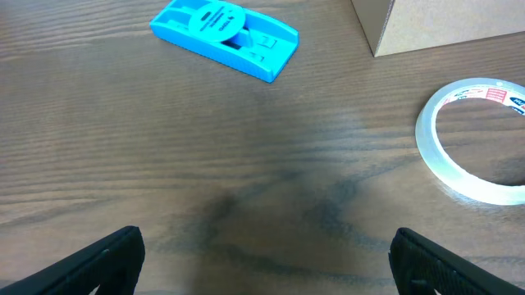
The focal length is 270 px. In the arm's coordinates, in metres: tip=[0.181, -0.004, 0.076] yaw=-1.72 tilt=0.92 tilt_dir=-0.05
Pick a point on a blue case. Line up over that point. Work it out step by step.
Blue case: at (219, 29)
Going straight down, the gripper lands at: (279, 259)
Error right in the picture ≈ -0.048 m
Error up in the picture ≈ 0.186 m
Picture right, in the arm's axes = (cos(yaw), sin(yaw)) = (cos(-1.72), sin(-1.72)) = (-0.149, -0.989)
Picture up, in the arm's axes = (-sin(yaw), cos(yaw)) = (0.989, -0.149)
Move = error right × picture right + error up × picture up = -0.048 × (-0.149, -0.989) + 0.186 × (0.989, -0.149) = (0.191, 0.020) m
Goal = tip + move = (0.181, -0.004) + (0.191, 0.020) = (0.372, 0.016) m
Distance to move = √(0.191² + 0.020²) = 0.192 m
Already lined up (within 0.02 m)? 0.192 ≥ 0.02, so no
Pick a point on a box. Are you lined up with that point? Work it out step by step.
Box: at (407, 24)
Going straight down, the gripper lands at: (279, 259)
Error right in the picture ≈ 0.108 m
Error up in the picture ≈ 0.171 m
Picture right, in the arm's axes = (cos(yaw), sin(yaw)) = (cos(-1.72), sin(-1.72)) = (-0.149, -0.989)
Picture up, in the arm's axes = (-sin(yaw), cos(yaw)) = (0.989, -0.149)
Move = error right × picture right + error up × picture up = 0.108 × (-0.149, -0.989) + 0.171 × (0.989, -0.149) = (0.153, -0.132) m
Goal = tip + move = (0.181, -0.004) + (0.153, -0.132) = (0.334, -0.136) m
Distance to move = √(0.153² + (-0.132)²) = 0.202 m
Lined up (within 0.02 m)? 0.202 ≥ 0.02, so no
